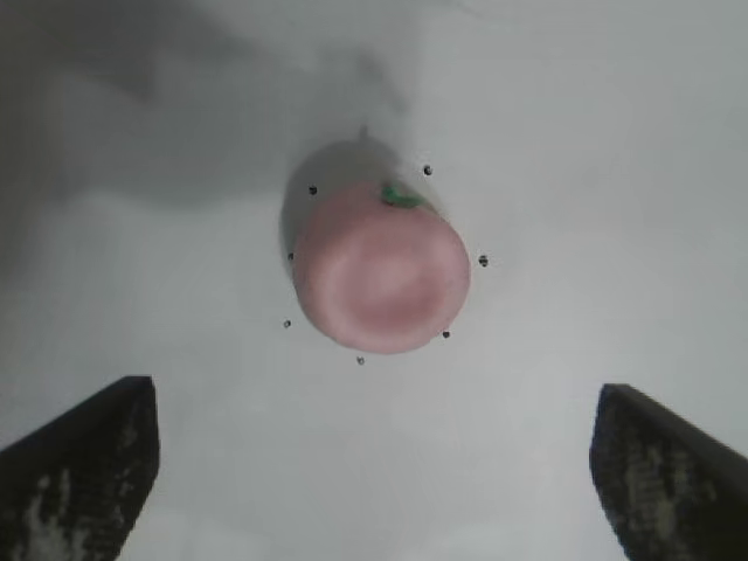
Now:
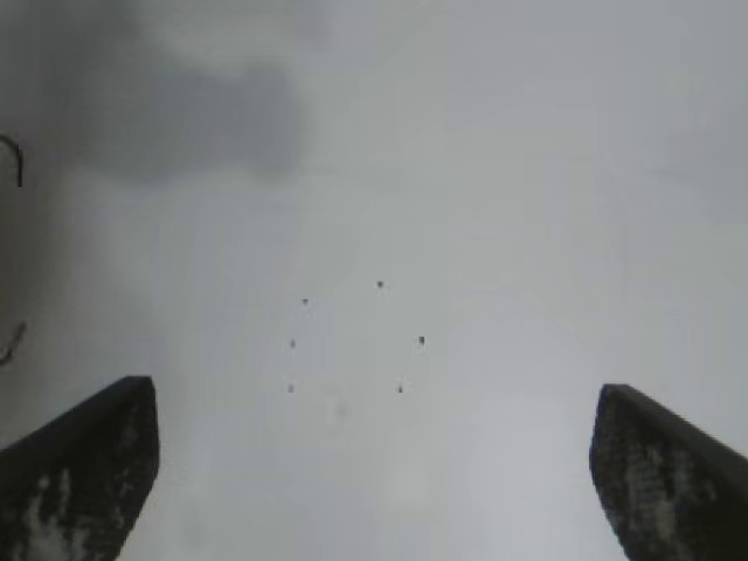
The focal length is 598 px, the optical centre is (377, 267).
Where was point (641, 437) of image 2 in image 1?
on the gripper
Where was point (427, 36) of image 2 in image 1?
out of view
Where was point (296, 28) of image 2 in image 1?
out of view
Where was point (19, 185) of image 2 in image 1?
out of view
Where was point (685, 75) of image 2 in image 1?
out of view
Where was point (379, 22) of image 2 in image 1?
out of view
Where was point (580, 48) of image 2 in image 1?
out of view
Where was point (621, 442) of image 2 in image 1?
on the gripper
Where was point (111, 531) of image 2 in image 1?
on the gripper
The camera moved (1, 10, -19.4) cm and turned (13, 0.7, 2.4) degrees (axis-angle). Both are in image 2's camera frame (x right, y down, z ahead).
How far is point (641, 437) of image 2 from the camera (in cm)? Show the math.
In image 1: it moves with the camera, so can't triangulate
Depth ≈ 10.4 cm
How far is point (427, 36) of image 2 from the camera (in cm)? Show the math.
In image 1: out of view, so can't triangulate
Depth ≈ 40.7 cm
